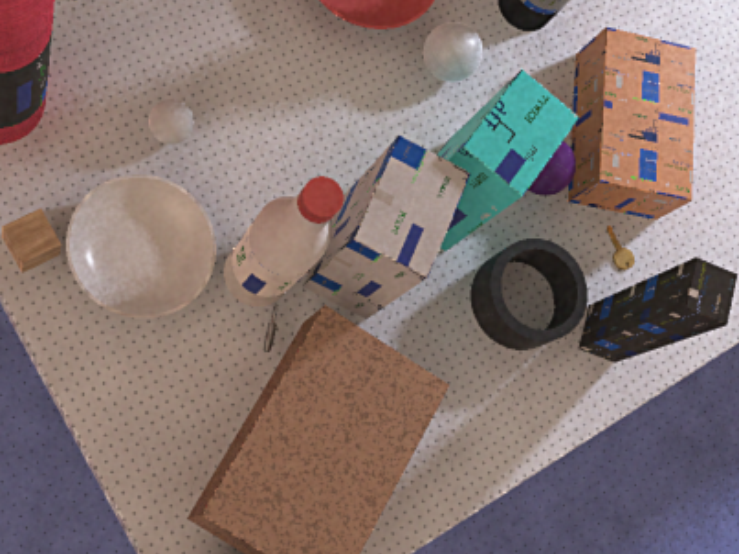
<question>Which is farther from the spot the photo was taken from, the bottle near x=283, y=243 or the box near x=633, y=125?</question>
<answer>The box.</answer>
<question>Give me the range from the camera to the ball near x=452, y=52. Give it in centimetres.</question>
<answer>108.8 centimetres.</answer>
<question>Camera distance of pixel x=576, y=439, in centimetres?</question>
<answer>108.9 centimetres.</answer>
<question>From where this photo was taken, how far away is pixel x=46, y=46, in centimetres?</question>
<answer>86.8 centimetres.</answer>
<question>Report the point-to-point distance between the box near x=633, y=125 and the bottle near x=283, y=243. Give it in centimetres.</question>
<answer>41.2 centimetres.</answer>
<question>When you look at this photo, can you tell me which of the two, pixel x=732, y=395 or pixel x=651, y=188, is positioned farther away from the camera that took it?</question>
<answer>Pixel x=732, y=395.</answer>
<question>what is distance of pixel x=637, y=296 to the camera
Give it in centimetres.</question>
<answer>103.2 centimetres.</answer>
